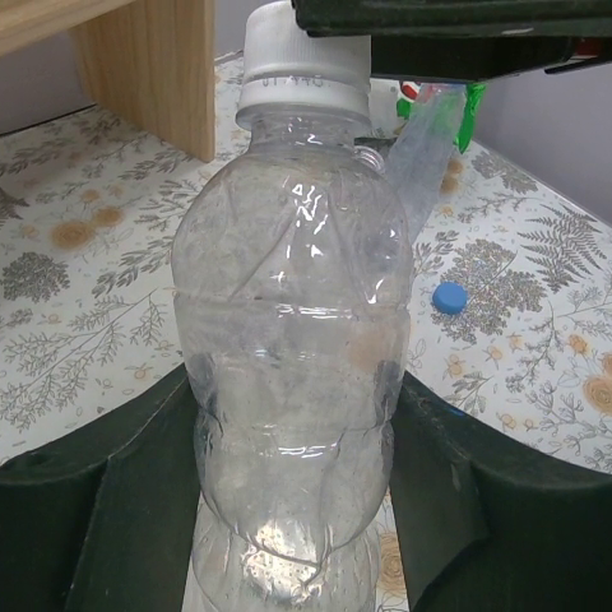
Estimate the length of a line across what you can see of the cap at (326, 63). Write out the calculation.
Real span ≈ 2.8 cm
Edges: (245, 63), (370, 63)
Span in the image = 370 - 245 = 125 px
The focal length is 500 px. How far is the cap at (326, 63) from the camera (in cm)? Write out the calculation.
Depth = focal length × real span / span in the image = 500 × 2.8 / 125 = 11.2 cm
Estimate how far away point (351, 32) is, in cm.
10.0
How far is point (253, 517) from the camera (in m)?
0.108
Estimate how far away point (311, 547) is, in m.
0.111
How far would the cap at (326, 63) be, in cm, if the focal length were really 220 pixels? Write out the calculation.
Depth = focal length × real span / span in the image = 220 × 2.8 / 125 = 4.9 cm
